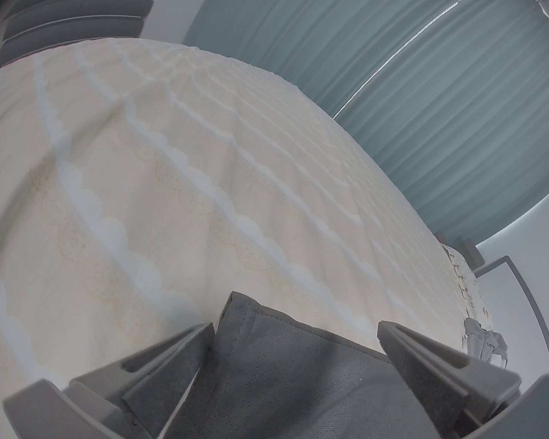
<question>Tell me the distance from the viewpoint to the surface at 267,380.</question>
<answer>0.075 m</answer>
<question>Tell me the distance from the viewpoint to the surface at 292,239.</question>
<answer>0.162 m</answer>
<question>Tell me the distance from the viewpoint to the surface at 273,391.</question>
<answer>0.072 m</answer>
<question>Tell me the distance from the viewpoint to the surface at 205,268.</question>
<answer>0.105 m</answer>
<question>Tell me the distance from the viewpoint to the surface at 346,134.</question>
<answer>0.830 m</answer>
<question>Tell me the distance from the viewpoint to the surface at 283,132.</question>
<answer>0.312 m</answer>
